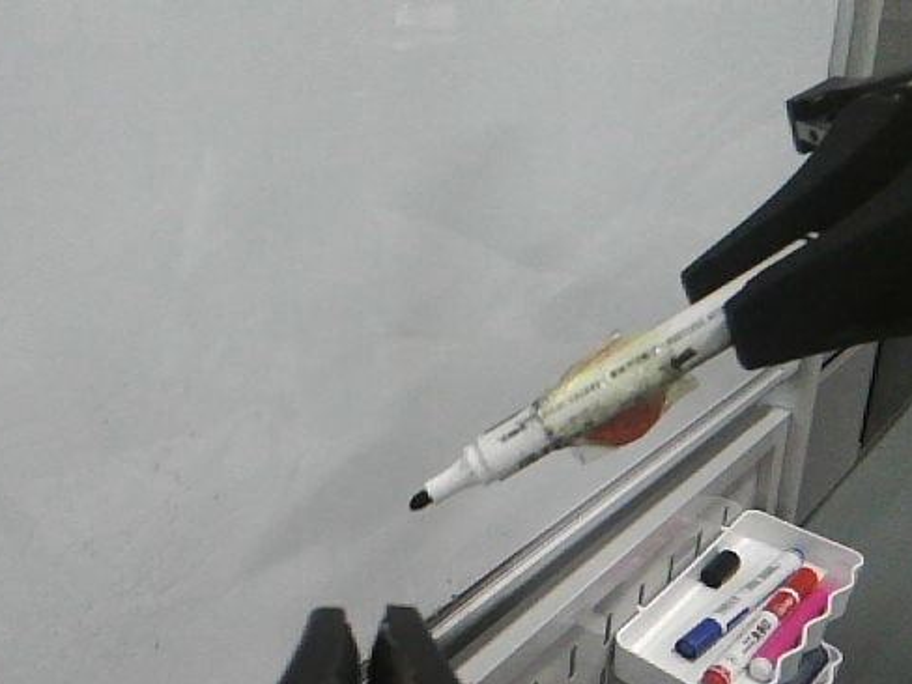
need width of the pen seen at [634, 369]
Answer in cm.
Answer: Looks like 1.6 centimeters.
Estimate the distance between the camera and the pen seen at [634, 369]. Answer in cm.
Answer: It's 24.6 centimeters away.
The pen seen at [634, 369] — real length? Answer in cm.
Answer: 9.1 centimeters, roughly.
